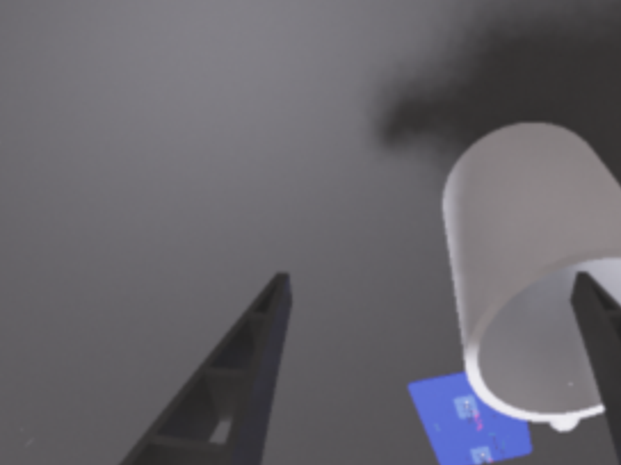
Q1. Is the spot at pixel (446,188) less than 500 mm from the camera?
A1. yes

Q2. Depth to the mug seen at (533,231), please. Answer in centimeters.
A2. 13.0 cm

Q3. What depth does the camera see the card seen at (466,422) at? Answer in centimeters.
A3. 27.4 cm

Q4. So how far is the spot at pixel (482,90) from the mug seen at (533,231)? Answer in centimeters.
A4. 6.9 cm

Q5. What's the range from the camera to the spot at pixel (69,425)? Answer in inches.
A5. 13.1 in

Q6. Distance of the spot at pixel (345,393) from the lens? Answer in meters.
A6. 0.271 m

